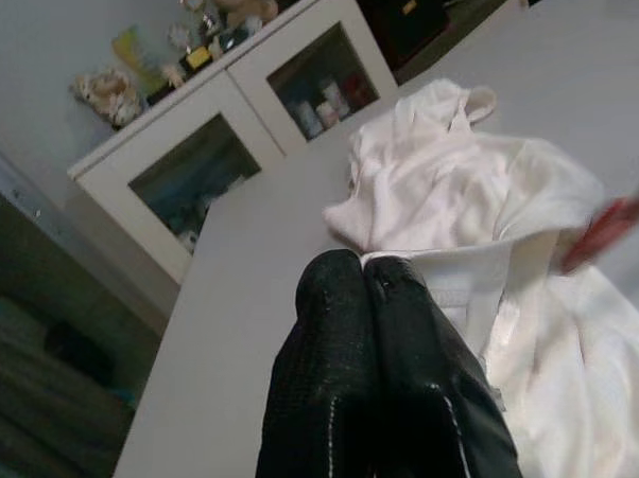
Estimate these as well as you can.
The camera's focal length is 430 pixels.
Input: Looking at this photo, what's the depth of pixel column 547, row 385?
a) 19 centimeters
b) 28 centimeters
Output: a) 19 centimeters
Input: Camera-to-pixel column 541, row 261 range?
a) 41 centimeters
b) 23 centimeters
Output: b) 23 centimeters
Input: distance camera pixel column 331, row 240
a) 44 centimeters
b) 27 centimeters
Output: a) 44 centimeters
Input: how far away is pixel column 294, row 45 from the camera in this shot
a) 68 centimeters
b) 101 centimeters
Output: b) 101 centimeters
